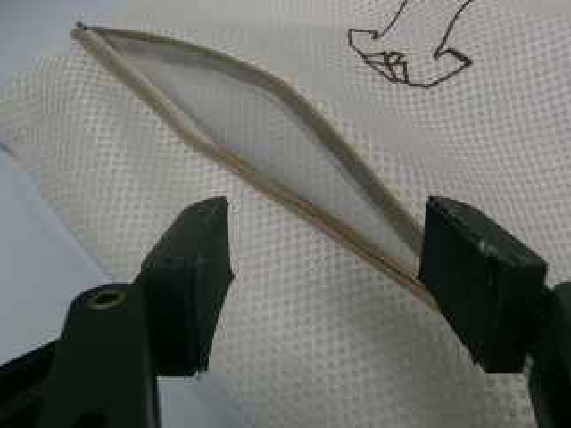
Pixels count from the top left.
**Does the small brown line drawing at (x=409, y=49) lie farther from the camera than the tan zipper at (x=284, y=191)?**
Yep

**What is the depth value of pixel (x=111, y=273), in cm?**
14.9 cm

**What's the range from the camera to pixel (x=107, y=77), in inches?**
6.8 in

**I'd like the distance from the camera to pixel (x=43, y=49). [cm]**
22.6 cm

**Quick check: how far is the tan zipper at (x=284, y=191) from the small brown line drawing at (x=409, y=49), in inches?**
3.6 in

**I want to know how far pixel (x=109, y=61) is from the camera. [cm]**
17.4 cm

